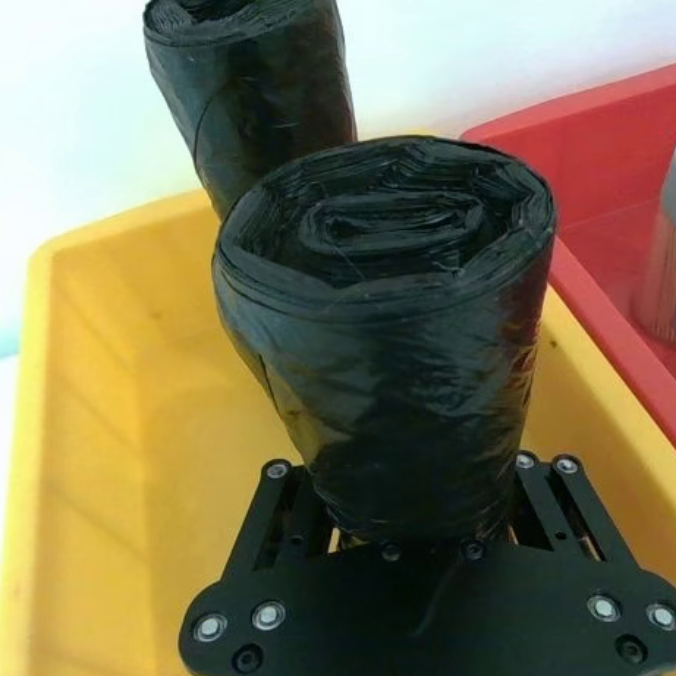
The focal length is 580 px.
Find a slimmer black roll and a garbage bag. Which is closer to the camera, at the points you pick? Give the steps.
Slimmer black roll: at (248, 88), depth ≈ 13.2 cm
Garbage bag: at (389, 324), depth ≈ 7.7 cm
Compare the depths: 7.7 < 13.2
Answer: garbage bag
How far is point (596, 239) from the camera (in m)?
0.304
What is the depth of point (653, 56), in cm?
29.7
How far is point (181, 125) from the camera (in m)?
0.147
